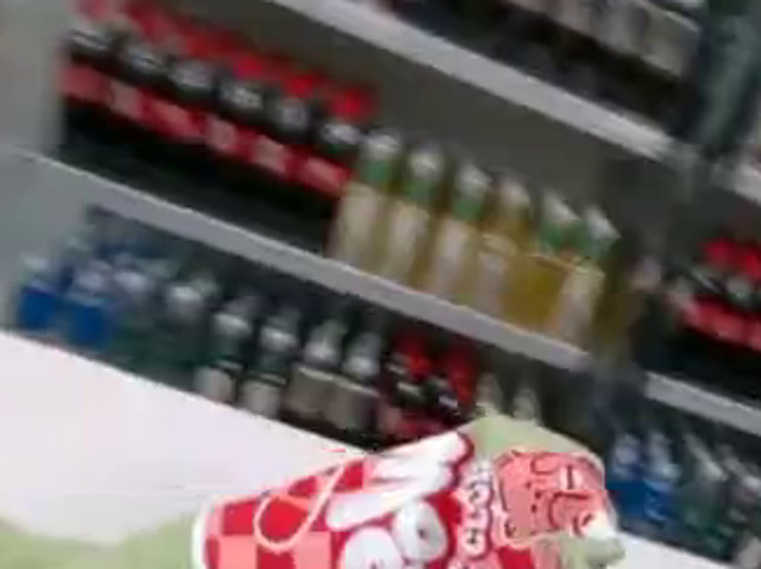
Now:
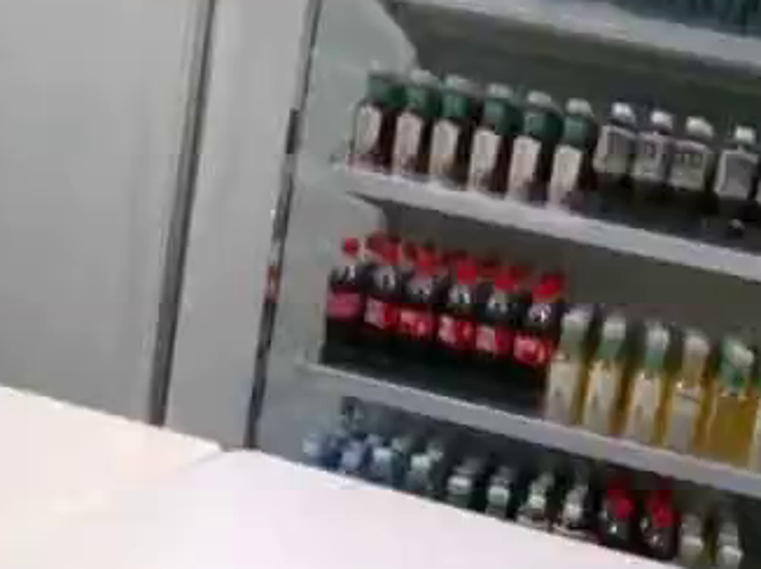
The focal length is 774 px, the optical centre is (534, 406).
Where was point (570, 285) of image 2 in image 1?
[377, 104]
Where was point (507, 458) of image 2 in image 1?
[290, 299]
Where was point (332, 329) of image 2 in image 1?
[68, 114]
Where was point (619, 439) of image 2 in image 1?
[422, 292]
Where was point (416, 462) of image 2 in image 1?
[176, 293]
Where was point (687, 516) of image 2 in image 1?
[486, 377]
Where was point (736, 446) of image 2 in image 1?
[546, 312]
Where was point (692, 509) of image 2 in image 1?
[491, 370]
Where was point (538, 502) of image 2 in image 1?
[321, 352]
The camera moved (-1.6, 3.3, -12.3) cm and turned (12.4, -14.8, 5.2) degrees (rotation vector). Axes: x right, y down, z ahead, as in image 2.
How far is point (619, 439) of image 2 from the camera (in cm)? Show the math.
Same point in image 1: (422, 292)
Lens distortion: small
Without the rotation = (422, 292) rotated by (-12.4, 14.8, -5.2) degrees = (622, 463)
Shift in y = 463 − 439 = 24 px
Pixels from centre = 463 − 406 = 57 px
Depth = (focal length × move down − pixels from centre × move ahead) ÷ shift = (774 × 3.3 − 57 × (-12.3)) ÷ 24 = (2554.2 − (-701.1)) ÷ 24 = 3255.3 ÷ 24 = 135.6 cm
